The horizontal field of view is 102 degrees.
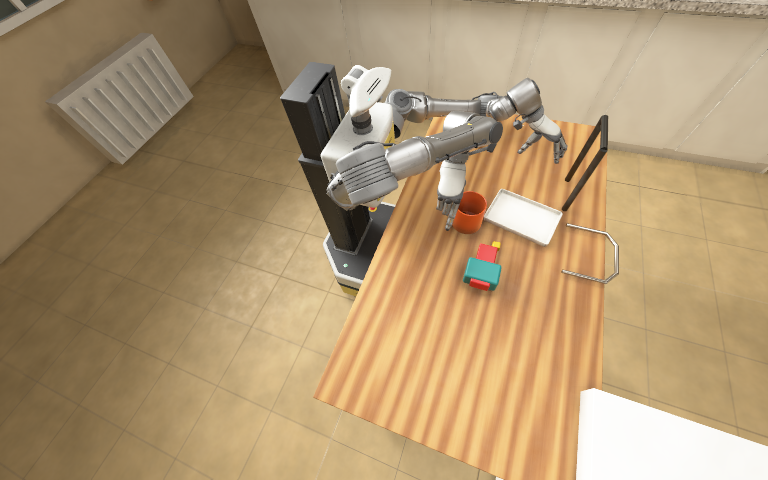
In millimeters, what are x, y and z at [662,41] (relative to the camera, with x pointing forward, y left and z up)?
(1654, -1465, 1044)

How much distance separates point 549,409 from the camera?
78.7cm

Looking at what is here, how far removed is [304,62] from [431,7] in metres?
1.125

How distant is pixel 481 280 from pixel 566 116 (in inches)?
72.33

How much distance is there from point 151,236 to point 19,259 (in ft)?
3.043

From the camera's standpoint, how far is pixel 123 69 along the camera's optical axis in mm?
2336

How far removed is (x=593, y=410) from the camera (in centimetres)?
71.9

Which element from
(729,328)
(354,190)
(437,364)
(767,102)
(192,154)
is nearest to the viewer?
(354,190)

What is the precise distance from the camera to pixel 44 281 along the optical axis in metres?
2.070

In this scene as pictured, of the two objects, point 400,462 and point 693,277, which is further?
point 693,277

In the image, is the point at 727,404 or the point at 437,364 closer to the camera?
the point at 437,364

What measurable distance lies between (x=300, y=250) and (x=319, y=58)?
1550mm

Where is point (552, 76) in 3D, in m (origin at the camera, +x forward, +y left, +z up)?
(1.979, -1.061, 1.029)

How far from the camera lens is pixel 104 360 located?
69.08 inches

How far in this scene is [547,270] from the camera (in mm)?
980

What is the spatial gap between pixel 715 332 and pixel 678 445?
1348 mm

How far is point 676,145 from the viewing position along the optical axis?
2065 mm

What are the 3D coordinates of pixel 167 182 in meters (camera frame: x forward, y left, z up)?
(2.460, 1.694, 0.450)

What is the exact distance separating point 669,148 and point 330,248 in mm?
2324

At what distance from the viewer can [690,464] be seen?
25.77 inches

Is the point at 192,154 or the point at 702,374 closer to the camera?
the point at 702,374

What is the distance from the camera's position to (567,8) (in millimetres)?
1679

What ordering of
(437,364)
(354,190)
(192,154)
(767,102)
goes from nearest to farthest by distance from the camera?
(354,190)
(437,364)
(767,102)
(192,154)
